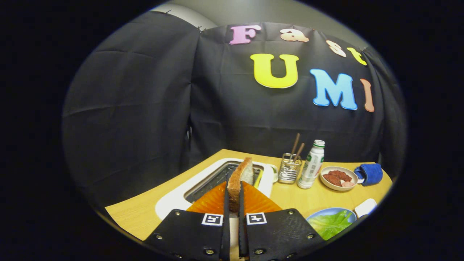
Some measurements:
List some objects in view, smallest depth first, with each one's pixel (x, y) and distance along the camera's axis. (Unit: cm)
- white bottle: [314, 160], 30.7 cm
- metal wire basket: [289, 170], 38.7 cm
- yellow letter U: [262, 74], 64.6 cm

